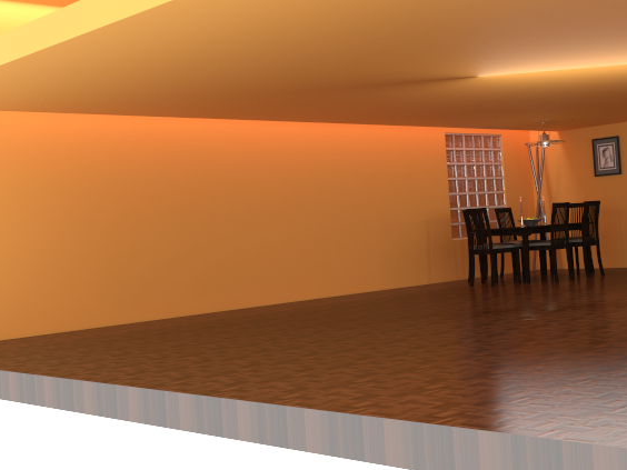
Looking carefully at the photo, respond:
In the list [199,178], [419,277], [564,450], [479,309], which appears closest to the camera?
[564,450]

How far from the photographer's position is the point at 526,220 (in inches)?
411

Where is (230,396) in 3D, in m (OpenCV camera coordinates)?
(-0.35, 0.68, 4.19)

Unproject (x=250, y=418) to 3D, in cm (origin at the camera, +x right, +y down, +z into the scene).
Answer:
(-25, 74, 403)

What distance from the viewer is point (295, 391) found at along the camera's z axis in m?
4.19

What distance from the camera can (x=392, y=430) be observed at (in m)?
3.43

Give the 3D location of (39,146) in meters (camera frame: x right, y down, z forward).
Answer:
(-2.19, -0.71, 7.97)

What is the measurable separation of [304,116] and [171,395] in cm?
477

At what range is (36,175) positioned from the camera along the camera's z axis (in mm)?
7942

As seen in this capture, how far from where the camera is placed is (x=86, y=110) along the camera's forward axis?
759 centimetres

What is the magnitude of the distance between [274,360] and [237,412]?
3.90ft

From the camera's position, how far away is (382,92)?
7.63m

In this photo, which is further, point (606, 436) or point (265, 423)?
point (265, 423)

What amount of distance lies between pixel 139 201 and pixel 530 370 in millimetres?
5011

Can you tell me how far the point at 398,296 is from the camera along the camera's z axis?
31.1 ft

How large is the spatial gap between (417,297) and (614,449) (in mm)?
6362

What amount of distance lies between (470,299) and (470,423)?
526 centimetres

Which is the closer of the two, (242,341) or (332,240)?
(242,341)

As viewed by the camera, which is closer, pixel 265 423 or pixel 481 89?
pixel 265 423

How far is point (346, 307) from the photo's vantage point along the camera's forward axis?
856 cm

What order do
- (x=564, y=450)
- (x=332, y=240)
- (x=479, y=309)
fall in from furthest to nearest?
(x=332, y=240) → (x=479, y=309) → (x=564, y=450)

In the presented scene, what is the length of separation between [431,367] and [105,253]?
14.4ft

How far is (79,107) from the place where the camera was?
738 centimetres
